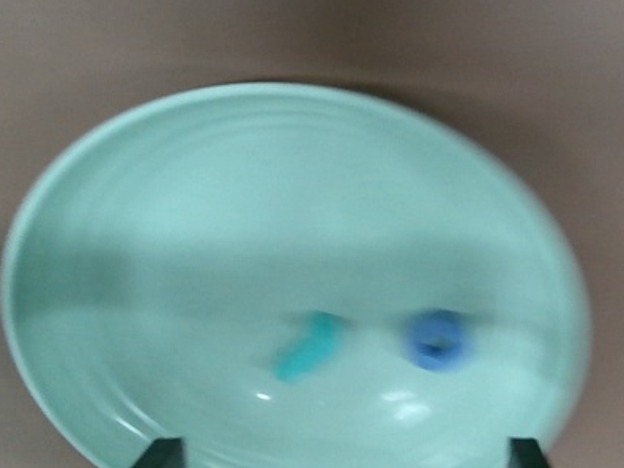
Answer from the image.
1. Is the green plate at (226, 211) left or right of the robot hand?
left
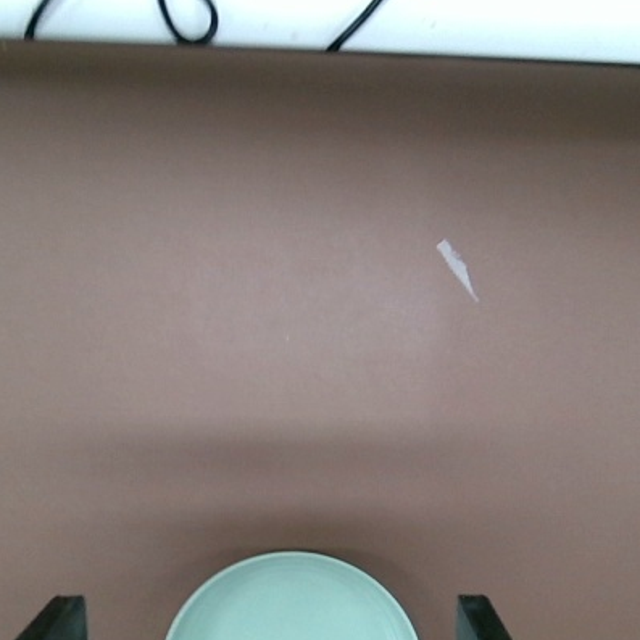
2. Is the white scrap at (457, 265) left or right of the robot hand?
right
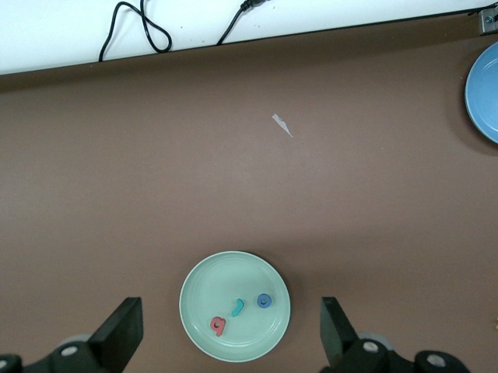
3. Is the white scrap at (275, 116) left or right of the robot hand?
right
